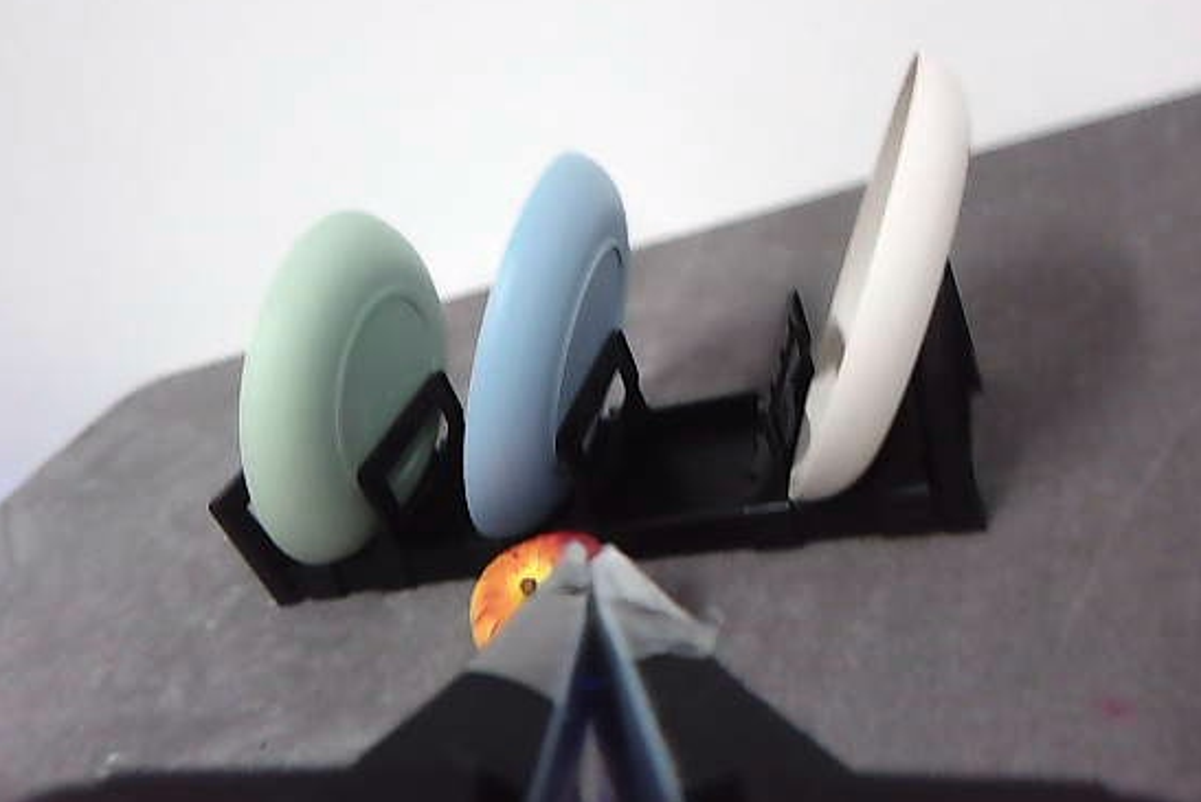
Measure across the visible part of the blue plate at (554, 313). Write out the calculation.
Actual size ≈ 17.8 cm
Opposite edges: (483, 530), (601, 169)
Apparent size = √((601 - 483)² + (530 - 169)²) = 380 px
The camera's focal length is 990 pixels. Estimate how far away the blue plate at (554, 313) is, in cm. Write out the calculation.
Distance = focal length × actual size / apparent size = 990 × 17.8 / 380 = 46.4 cm
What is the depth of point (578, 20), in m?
0.763
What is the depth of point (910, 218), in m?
0.344
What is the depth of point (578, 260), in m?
0.437
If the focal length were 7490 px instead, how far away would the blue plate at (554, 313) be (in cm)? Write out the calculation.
Distance = focal length × actual size / apparent size = 7490 × 17.8 / 380 = 350.8 cm
